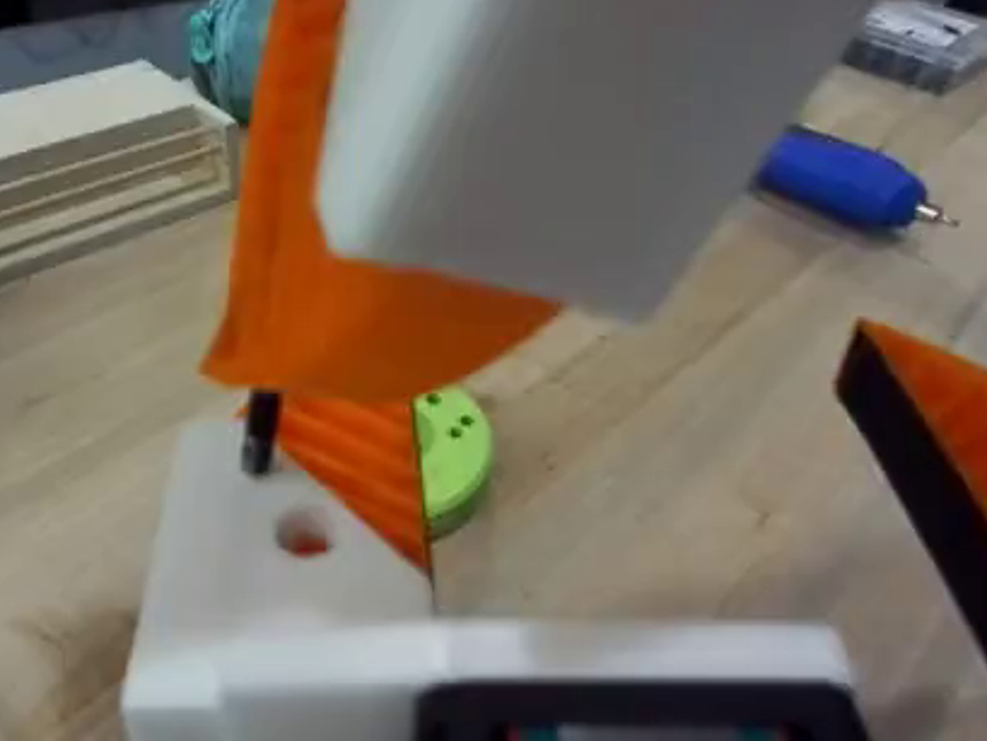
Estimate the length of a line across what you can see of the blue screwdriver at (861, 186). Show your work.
Actual span ≈ 4.9 cm
Endpoints: (845, 226), (877, 151)
Span in the image = √((877 − 845)² + (226 − 151)²) = 82 px
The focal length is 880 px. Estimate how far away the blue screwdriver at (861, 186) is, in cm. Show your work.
Depth = focal length × actual span ÷ span in the image = 880 × 4.9 ÷ 82 = 52.6 cm
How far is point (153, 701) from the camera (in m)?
0.093
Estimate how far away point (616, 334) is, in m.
0.464
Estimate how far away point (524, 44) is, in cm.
7.3
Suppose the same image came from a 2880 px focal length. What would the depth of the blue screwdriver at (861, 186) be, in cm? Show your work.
Depth = focal length × actual span ÷ span in the image = 2880 × 4.9 ÷ 82 = 172.1 cm
